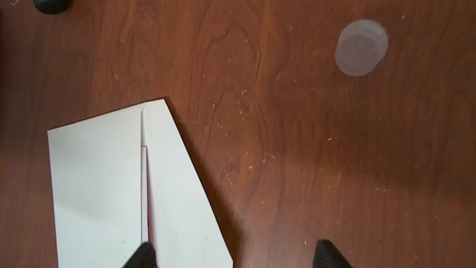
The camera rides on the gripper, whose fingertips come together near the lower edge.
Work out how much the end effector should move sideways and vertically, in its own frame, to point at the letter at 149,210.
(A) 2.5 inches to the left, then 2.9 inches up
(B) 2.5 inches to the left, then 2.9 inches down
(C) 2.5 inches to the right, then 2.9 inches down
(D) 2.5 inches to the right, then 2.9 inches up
B
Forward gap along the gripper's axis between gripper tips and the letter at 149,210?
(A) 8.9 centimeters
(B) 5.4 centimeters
A
